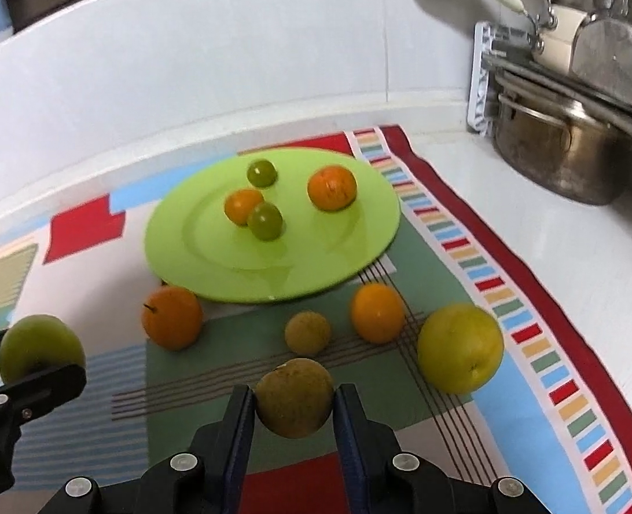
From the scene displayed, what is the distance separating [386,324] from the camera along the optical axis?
0.20m

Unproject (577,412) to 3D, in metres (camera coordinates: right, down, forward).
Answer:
(0.166, 0.090, 0.162)

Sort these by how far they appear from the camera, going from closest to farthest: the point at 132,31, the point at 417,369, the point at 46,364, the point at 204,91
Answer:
the point at 46,364
the point at 417,369
the point at 132,31
the point at 204,91

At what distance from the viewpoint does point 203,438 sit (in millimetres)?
85

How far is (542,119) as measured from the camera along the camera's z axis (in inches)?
12.01

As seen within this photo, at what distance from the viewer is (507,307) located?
0.23 metres

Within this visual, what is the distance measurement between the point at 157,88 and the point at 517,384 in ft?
1.40

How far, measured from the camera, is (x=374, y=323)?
20.1 cm

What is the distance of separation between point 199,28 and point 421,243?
1.026 ft

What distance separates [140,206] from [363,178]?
0.782 ft

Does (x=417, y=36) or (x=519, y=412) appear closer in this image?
(x=519, y=412)

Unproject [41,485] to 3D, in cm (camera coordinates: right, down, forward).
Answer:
(-17.1, 13.8, 13.8)

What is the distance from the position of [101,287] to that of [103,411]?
125 mm

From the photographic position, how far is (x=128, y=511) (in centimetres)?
5.5

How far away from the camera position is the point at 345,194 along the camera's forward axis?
296 mm

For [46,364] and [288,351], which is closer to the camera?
[46,364]

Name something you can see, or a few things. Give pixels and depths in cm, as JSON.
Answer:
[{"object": "stem", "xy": [149, 306], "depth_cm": 19.8}, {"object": "smaller orange", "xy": [377, 313], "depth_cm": 20.2}, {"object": "metal pot", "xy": [566, 149], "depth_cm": 30.6}, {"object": "small tan fruit", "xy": [307, 333], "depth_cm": 20.0}, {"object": "small brownish-yellow fruit", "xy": [296, 397], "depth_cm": 10.8}, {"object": "big yellow-green fruit", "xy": [459, 347], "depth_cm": 16.1}]

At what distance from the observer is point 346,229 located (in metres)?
0.29
